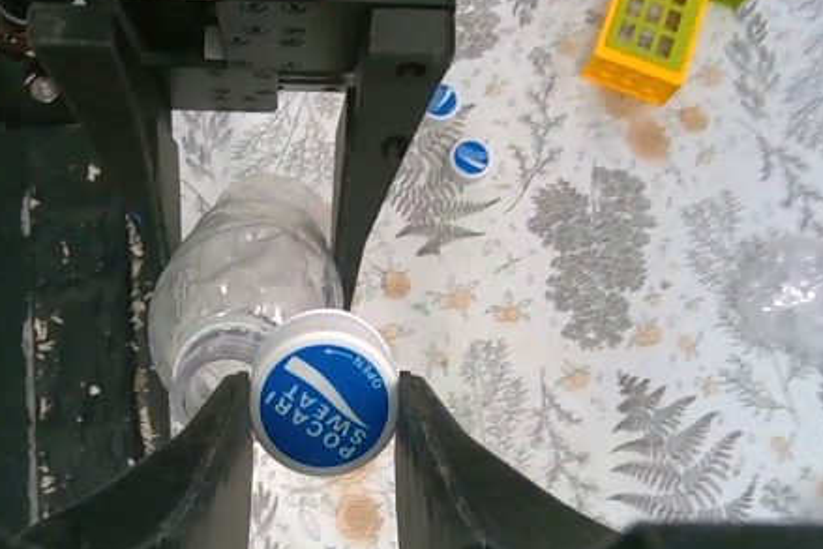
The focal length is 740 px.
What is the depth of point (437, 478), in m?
0.09
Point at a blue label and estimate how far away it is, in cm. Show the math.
Pixel: (325, 398)
Endpoints: (325, 345), (325, 467)
Size in pixels = 467 − 345 = 122 px
Real size ≈ 2.4 cm
Distance = focal length × real size / size in pixels = 740 × 2.4 / 122 = 14.6 cm
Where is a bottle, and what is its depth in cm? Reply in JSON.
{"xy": [816, 304], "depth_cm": 50.3}
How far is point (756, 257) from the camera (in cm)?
50.9
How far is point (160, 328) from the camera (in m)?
0.21
